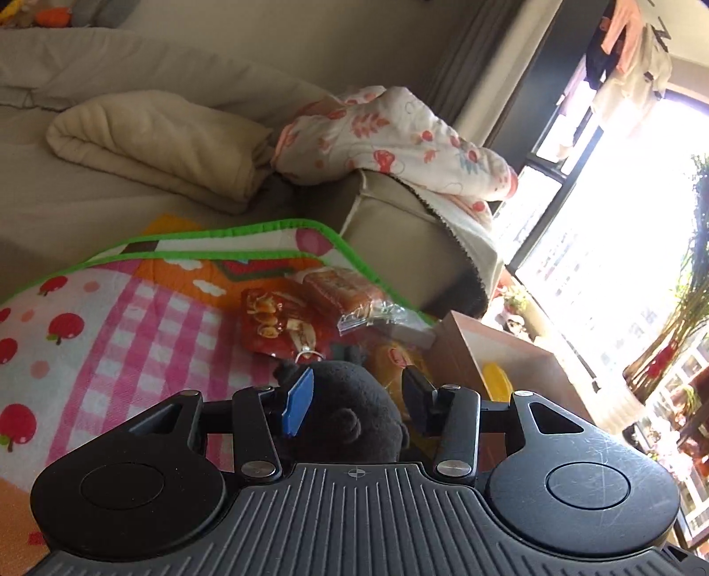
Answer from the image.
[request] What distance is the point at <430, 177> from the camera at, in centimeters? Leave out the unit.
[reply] 44.9
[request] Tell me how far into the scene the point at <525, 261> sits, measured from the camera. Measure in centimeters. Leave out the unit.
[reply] 262.0
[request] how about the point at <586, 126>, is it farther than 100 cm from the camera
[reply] yes
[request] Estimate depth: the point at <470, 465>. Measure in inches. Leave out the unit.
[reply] 2.4
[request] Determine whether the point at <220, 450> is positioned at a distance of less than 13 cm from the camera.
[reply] no
